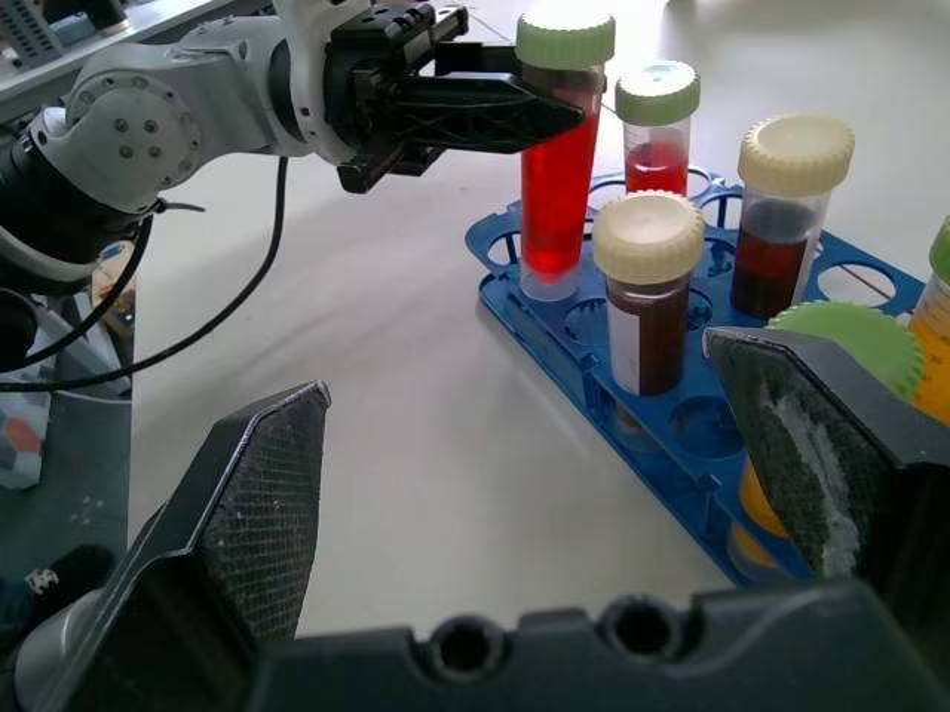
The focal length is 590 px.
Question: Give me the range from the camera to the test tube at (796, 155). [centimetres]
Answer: roughly 18.8 centimetres

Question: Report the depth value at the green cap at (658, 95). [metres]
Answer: roughly 0.222 metres

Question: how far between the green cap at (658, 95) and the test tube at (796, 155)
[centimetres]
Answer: roughly 5.9 centimetres

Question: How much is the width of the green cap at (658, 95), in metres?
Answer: roughly 0.032 metres

